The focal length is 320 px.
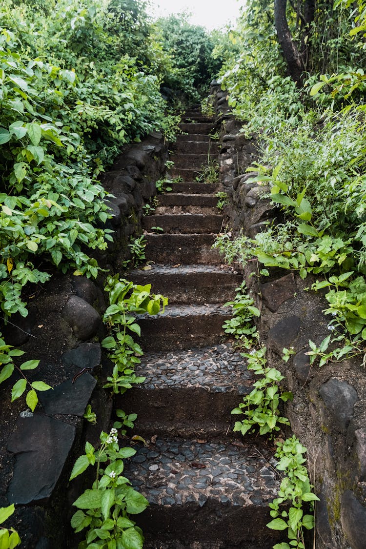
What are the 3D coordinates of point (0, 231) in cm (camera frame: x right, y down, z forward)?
(-87, -21, 151)

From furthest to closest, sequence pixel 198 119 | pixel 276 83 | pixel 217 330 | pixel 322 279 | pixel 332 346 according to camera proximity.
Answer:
1. pixel 198 119
2. pixel 276 83
3. pixel 217 330
4. pixel 322 279
5. pixel 332 346

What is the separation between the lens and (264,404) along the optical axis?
182 cm

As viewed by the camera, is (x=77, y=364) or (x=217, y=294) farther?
(x=217, y=294)

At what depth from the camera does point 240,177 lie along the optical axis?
3123 mm

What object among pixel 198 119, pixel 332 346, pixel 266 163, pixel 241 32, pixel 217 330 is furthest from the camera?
pixel 198 119

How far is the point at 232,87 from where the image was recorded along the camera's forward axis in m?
4.20

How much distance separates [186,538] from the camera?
1.52 meters

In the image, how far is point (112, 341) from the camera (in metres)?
1.93

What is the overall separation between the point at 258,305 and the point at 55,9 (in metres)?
4.04

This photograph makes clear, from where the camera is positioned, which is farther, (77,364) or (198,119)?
(198,119)

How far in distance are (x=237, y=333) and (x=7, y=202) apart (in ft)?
5.58

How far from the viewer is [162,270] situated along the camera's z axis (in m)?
2.89

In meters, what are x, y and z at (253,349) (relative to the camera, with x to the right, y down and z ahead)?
(0.50, 0.53, 2.22)

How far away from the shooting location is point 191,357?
7.41ft

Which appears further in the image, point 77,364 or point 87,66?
point 87,66

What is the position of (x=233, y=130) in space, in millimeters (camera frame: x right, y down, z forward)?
(671, -1938, 4234)

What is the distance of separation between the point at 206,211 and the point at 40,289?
91.9 inches

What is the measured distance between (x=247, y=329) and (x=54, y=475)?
1528 millimetres

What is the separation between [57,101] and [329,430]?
2.67 metres

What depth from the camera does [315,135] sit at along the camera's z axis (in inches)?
106

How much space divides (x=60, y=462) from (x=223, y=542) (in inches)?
35.2

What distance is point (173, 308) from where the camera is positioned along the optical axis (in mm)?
2578
